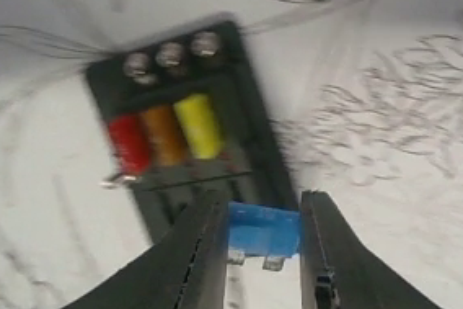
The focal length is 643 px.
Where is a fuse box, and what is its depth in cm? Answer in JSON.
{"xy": [185, 134], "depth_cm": 20.8}
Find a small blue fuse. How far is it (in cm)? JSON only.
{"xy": [266, 230], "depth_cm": 15.2}
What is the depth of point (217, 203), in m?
0.132
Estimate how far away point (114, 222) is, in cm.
27.3
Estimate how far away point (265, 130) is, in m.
0.216
